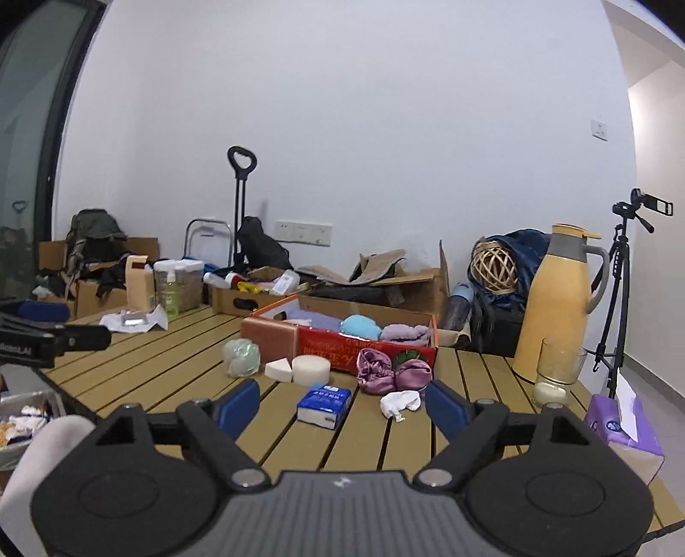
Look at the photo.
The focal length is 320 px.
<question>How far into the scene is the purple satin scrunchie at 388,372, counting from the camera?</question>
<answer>0.460 m.</answer>
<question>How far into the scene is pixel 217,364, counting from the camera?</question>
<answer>0.502 m.</answer>
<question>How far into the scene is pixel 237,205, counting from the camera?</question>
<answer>1.080 m.</answer>
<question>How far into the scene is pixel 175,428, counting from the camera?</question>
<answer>0.081 m.</answer>
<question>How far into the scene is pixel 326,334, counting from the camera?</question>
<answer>0.510 m.</answer>
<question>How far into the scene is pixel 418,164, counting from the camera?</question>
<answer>1.136 m.</answer>
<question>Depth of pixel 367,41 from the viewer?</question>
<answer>1.041 m.</answer>
